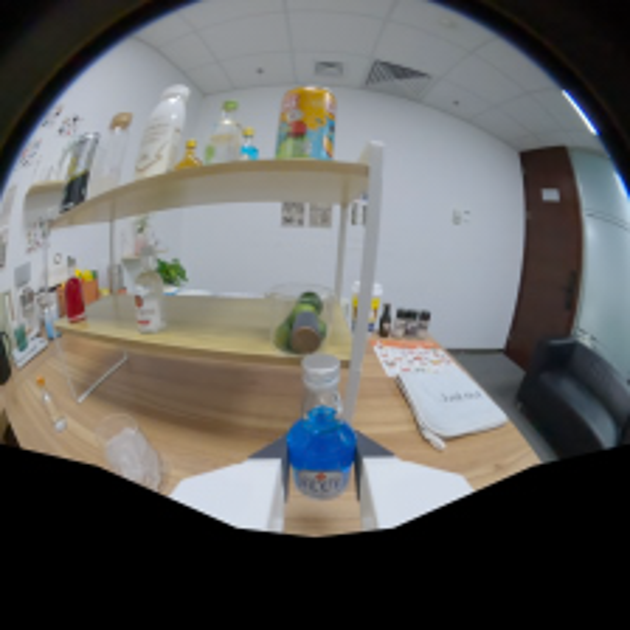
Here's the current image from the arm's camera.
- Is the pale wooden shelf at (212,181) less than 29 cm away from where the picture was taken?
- yes
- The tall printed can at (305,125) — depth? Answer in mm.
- about 165 mm
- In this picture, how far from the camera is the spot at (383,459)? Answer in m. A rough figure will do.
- about 0.09 m
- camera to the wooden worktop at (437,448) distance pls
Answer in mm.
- about 289 mm
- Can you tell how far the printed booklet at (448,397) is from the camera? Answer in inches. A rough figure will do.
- about 15 in
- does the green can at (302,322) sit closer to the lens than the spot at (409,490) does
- no
